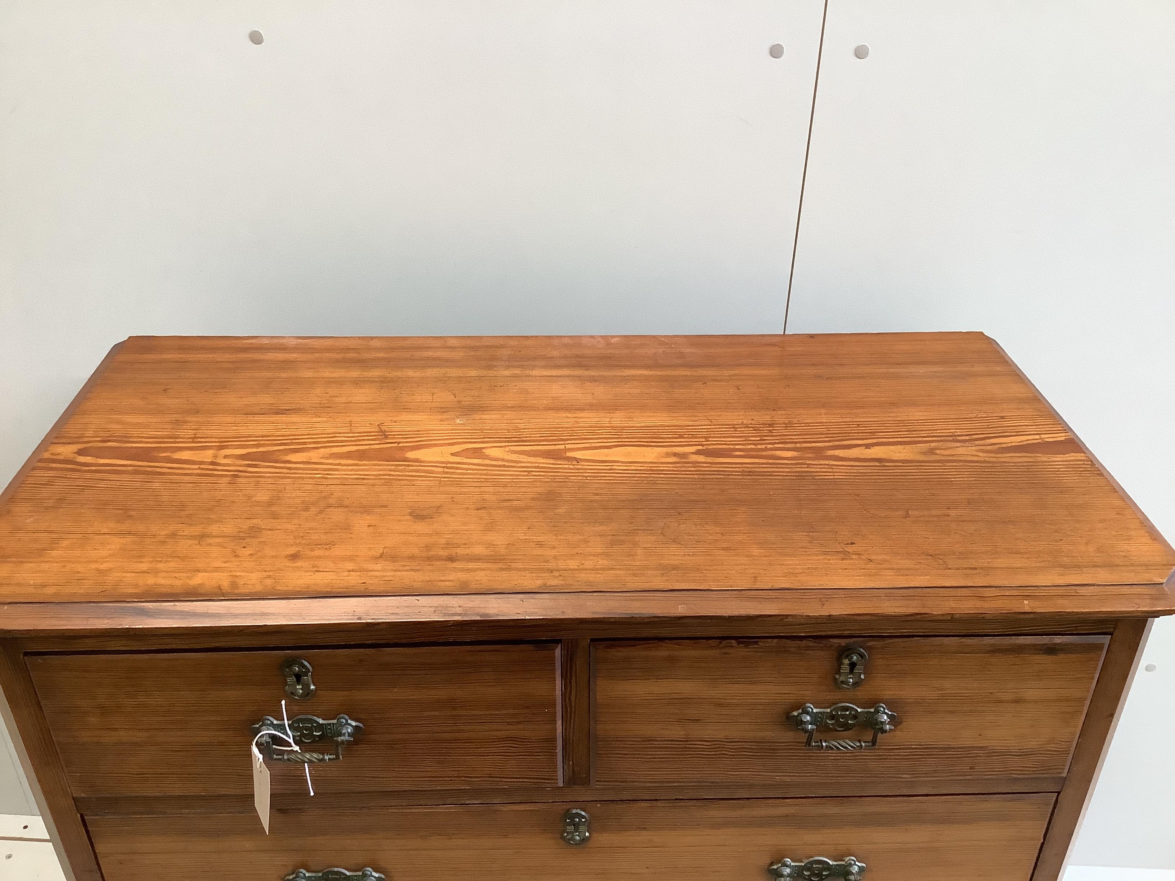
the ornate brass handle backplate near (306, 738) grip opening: 9.3 centimetres
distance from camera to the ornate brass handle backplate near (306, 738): 111.6 centimetres
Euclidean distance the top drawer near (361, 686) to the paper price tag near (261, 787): 13.6 centimetres
